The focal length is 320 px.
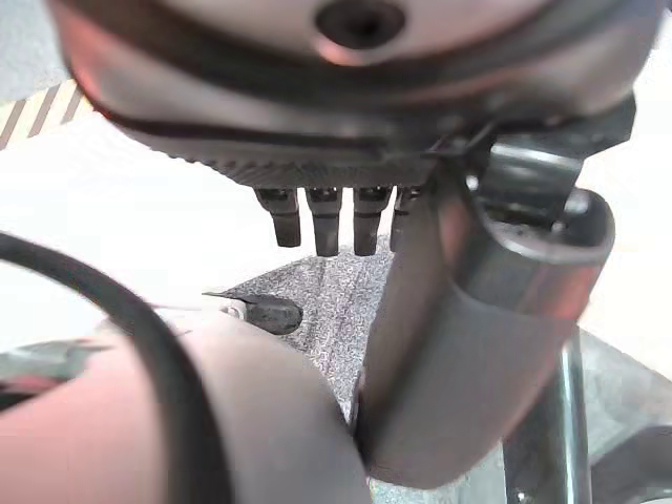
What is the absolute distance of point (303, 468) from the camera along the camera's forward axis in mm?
76

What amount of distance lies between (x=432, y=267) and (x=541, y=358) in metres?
0.028

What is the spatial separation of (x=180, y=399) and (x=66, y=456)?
0.070 feet

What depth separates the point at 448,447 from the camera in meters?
0.080

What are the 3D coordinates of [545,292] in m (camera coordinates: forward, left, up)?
(0.054, -0.032, -0.004)

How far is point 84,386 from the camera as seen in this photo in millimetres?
78

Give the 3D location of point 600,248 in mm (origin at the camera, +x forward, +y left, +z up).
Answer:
(54, -42, 3)

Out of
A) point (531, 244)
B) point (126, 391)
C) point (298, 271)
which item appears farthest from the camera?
point (298, 271)

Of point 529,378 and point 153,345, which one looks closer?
point 529,378

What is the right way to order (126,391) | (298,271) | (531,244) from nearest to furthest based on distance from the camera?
(531,244) → (126,391) → (298,271)

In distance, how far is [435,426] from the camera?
7.7 cm

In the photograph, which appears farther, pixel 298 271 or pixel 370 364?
pixel 298 271

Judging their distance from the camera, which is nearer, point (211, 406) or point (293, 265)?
point (211, 406)

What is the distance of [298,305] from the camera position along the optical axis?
55.8 centimetres

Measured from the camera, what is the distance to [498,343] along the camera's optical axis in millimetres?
60

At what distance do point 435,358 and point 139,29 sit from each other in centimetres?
7.3

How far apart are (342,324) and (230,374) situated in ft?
1.561

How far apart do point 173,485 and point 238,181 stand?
0.071 meters

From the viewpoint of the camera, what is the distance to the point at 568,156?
0.053m

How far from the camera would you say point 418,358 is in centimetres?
6.7

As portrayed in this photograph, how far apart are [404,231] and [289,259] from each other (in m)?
0.539

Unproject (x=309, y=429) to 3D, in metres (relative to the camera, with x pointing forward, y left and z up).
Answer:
(0.084, 0.011, -0.043)

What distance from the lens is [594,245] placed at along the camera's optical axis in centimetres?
5.4
